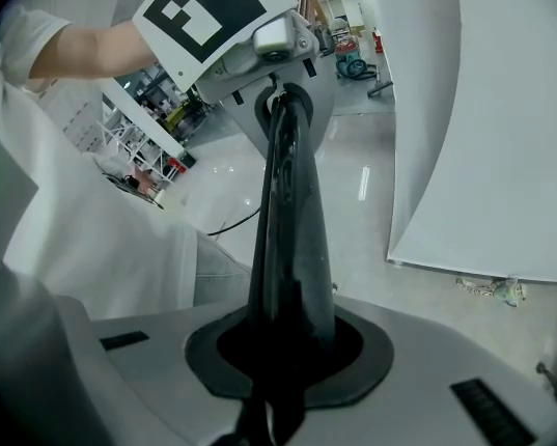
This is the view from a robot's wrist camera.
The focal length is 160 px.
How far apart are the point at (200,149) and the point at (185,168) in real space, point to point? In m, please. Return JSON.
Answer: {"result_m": 0.78}
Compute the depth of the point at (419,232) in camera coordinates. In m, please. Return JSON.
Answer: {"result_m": 0.39}
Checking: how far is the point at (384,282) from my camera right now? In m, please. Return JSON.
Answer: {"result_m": 0.72}
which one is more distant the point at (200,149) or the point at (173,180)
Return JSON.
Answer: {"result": "point at (173,180)"}
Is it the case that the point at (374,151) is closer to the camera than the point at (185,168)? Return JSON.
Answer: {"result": true}
